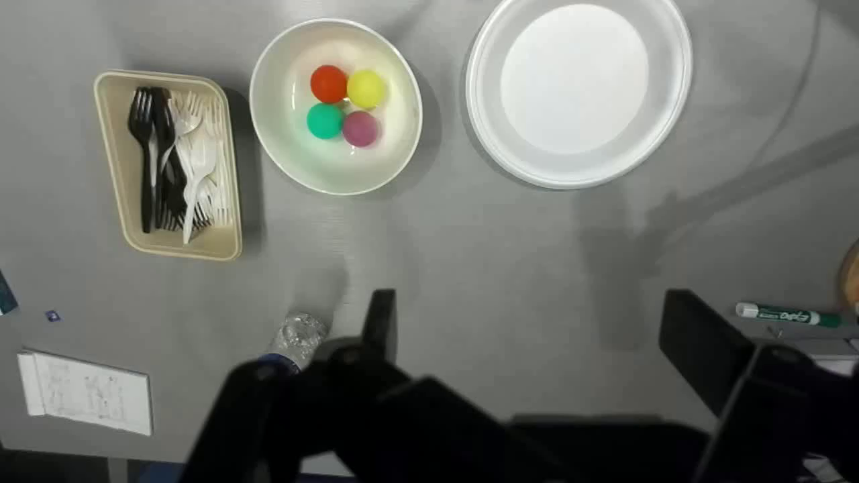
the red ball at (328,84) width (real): 1.5in
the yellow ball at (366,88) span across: 1.7in
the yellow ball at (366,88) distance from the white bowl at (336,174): 4.0in
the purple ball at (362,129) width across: 1.5in
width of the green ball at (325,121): 1.5in
